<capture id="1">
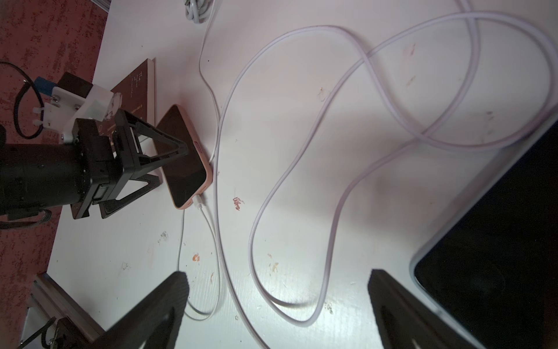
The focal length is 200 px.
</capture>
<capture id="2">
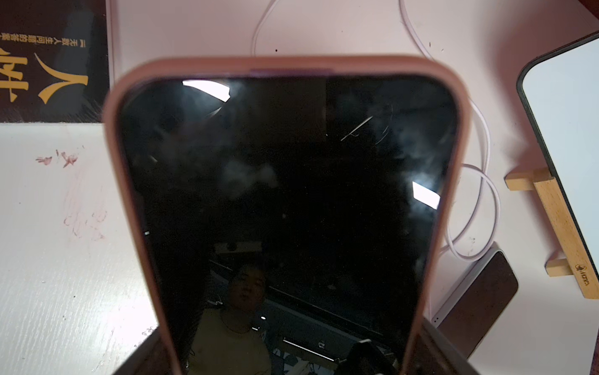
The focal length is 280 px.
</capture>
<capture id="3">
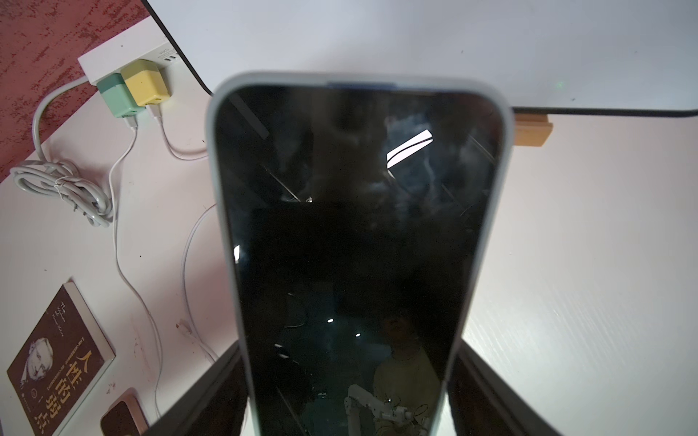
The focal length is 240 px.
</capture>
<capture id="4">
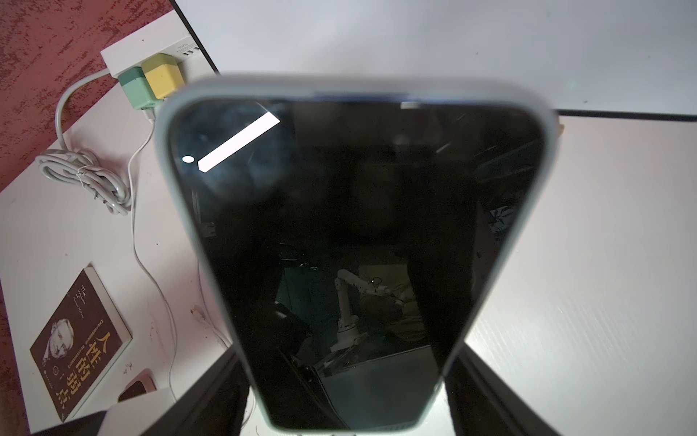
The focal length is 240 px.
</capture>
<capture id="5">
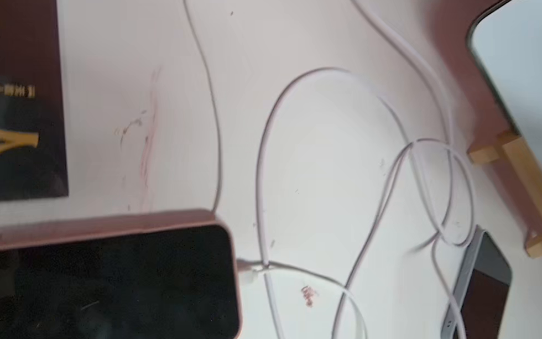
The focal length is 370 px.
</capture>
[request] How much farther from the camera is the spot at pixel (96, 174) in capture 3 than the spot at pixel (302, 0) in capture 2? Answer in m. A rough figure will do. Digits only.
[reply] 0.13
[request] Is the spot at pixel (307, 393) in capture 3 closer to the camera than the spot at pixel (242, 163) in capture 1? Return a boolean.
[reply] True
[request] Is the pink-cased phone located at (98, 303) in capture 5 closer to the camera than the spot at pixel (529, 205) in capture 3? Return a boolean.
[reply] True
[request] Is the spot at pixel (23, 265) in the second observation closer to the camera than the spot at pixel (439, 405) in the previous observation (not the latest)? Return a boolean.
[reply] True
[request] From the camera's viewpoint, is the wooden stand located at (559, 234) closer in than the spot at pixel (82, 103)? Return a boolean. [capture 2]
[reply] False
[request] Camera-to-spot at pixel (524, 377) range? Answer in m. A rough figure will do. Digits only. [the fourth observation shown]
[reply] 0.24
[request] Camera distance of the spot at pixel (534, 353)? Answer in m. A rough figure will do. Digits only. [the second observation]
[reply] 0.45
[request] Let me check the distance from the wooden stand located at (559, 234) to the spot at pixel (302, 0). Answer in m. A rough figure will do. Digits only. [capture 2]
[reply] 0.41
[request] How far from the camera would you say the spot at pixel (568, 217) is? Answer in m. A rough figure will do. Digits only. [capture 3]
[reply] 0.23
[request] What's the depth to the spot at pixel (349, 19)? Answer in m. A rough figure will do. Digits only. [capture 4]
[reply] 0.18
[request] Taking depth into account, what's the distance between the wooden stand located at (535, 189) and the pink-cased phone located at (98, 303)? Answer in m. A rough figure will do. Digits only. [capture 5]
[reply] 0.48
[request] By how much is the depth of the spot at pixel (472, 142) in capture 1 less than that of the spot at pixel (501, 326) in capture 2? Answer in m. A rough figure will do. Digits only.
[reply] 0.27
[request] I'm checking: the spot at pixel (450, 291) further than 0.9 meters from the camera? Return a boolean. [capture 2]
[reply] False
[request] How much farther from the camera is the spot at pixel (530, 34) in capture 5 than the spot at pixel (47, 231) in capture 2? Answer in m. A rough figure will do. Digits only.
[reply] 0.20
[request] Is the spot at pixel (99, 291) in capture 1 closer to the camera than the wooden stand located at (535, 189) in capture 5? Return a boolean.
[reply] True
